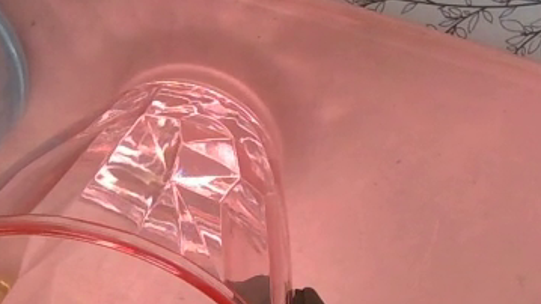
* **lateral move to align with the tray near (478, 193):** Right: 2.6 in
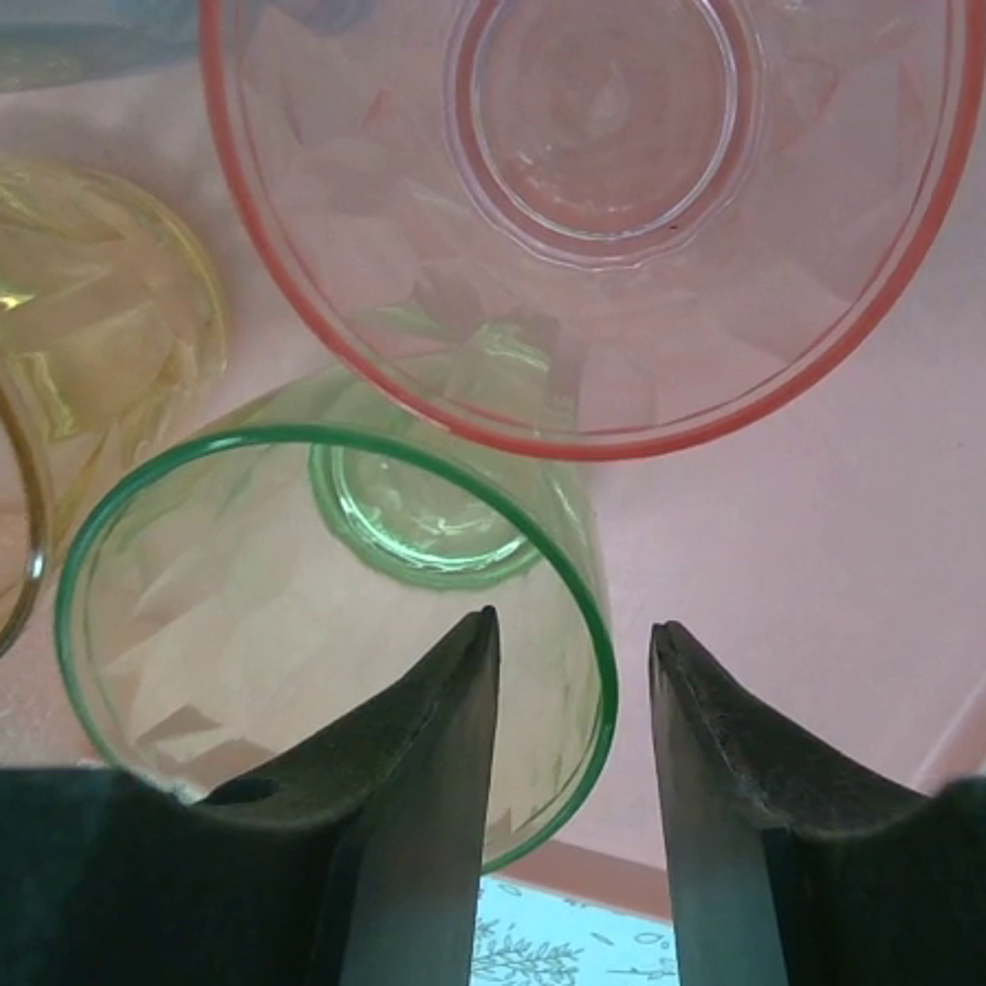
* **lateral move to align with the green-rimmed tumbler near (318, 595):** Left: 2.5 in
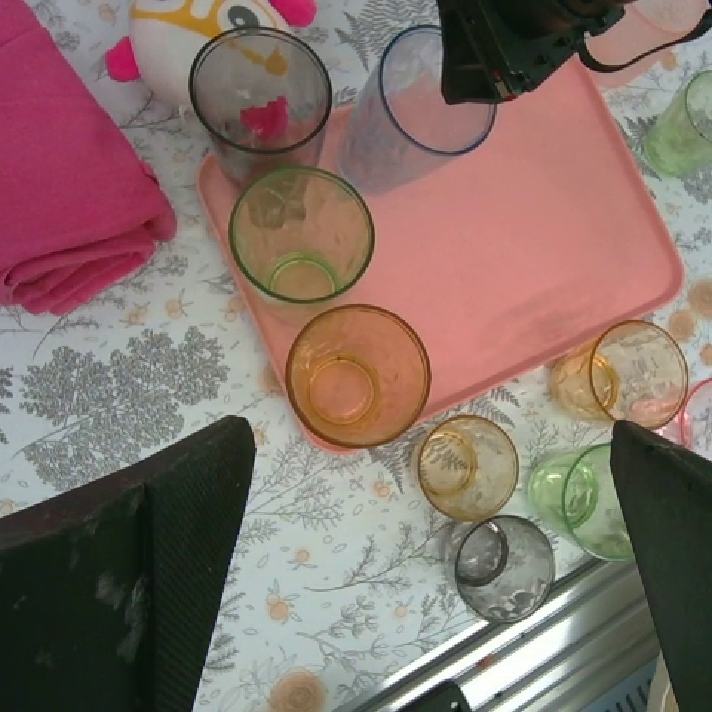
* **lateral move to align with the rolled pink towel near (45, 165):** Left: 10.0 in
